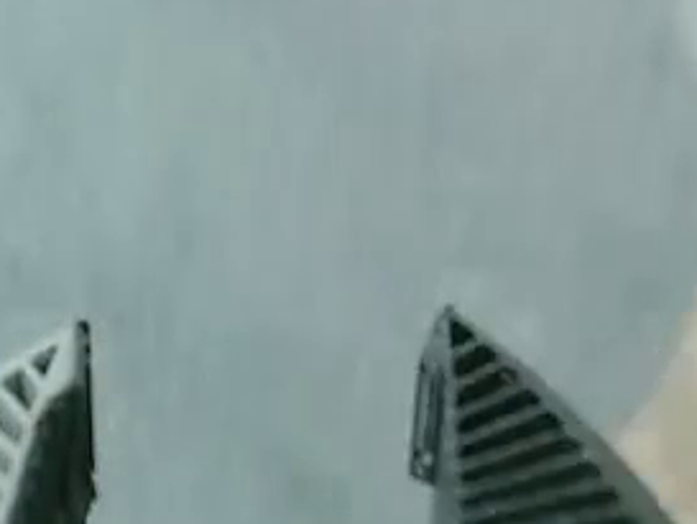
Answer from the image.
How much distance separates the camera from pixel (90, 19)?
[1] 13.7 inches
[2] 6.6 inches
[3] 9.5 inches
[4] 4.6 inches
1

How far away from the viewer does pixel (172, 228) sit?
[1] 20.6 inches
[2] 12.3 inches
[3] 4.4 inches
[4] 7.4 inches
2

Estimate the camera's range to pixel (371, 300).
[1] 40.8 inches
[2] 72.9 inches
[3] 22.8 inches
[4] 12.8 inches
4

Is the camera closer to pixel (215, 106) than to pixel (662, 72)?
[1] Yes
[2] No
1

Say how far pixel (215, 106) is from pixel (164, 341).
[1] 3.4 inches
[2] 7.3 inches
1

